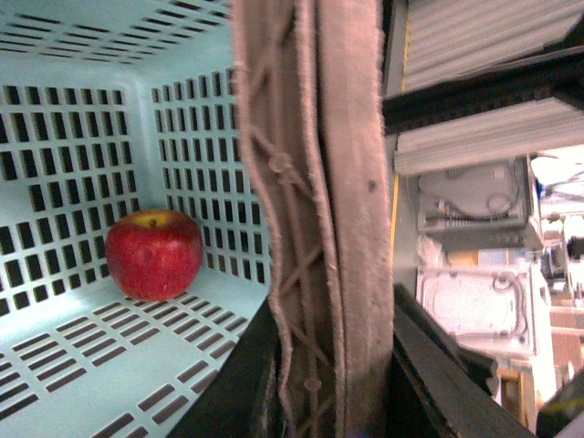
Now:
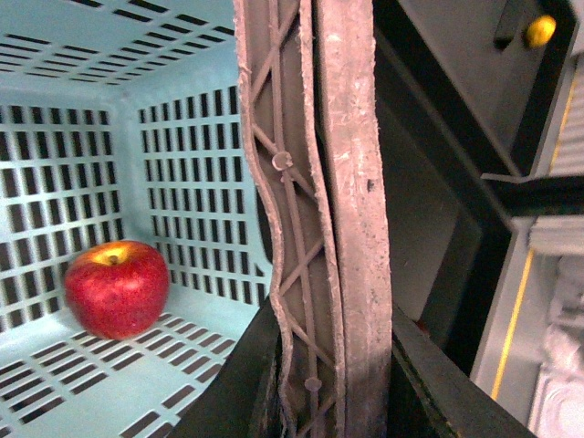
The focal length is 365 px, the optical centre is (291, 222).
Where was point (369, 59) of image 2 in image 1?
moved
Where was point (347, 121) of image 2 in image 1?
moved
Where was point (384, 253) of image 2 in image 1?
moved
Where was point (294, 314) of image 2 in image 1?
moved
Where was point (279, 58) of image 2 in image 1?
moved
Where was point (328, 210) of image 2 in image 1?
moved
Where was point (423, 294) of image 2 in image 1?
hidden
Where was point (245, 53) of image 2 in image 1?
moved
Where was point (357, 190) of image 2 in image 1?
moved
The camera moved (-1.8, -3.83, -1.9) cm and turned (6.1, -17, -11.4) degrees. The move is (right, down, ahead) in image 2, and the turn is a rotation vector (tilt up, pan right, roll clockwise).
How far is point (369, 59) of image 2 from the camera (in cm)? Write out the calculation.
In image 1: it moved, so can't triangulate
Estimated depth ≈ 7.1 cm
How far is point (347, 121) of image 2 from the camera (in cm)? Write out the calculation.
In image 1: it moved, so can't triangulate
Estimated depth ≈ 7.0 cm
